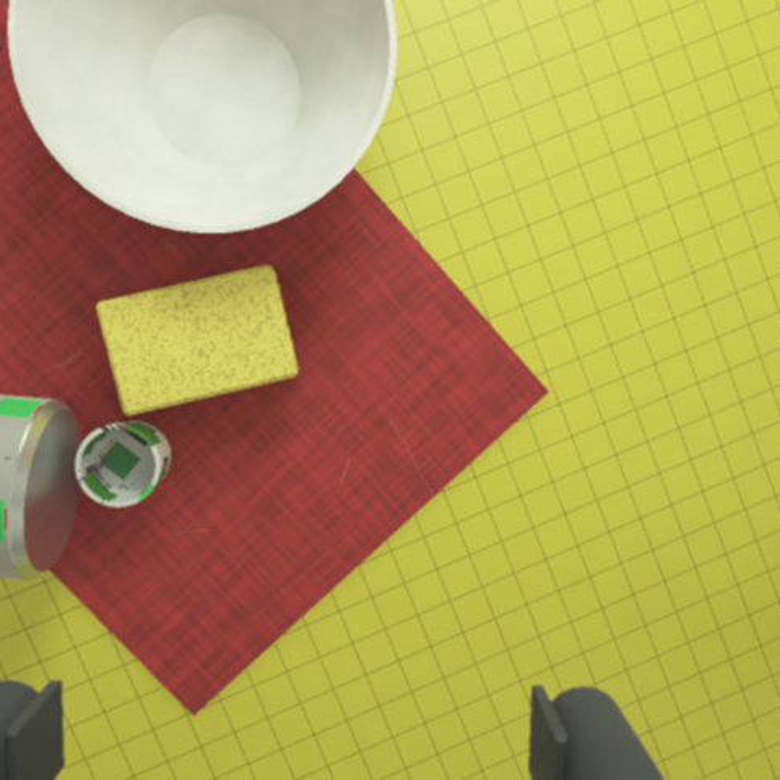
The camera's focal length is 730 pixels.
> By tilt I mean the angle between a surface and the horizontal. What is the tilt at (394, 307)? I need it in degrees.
About 0°.
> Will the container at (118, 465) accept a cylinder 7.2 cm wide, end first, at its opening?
No.
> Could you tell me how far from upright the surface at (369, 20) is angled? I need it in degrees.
About 27°.
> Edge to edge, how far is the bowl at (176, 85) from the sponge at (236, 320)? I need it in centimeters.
About 2.4 cm.
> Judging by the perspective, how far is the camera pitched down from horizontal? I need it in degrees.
About 84°.
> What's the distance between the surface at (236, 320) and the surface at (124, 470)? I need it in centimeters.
About 10.4 cm.
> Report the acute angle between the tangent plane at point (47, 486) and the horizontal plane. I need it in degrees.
About 90°.
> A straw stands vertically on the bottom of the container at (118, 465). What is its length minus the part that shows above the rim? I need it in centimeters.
About 2.5 cm.
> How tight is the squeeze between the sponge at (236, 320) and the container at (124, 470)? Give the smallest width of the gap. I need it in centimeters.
About 0.5 cm.
